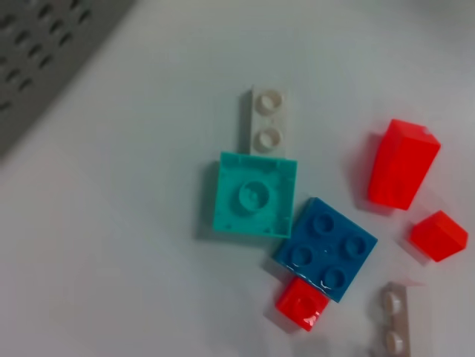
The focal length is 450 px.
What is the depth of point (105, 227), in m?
0.189
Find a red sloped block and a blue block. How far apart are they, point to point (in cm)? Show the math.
Red sloped block: at (401, 163), depth ≈ 18.2 cm
Blue block: at (325, 248), depth ≈ 18.6 cm
Gap in the image plane ≈ 4.6 cm
Depth gap = 18.6 − 18.2 = 0.4 cm
Straight-line distance = √(gap in the image plane² + depth gap²) = √(4.6² + 0.4²) = 4.6 cm
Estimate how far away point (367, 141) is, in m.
0.199
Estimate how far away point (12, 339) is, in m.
0.183
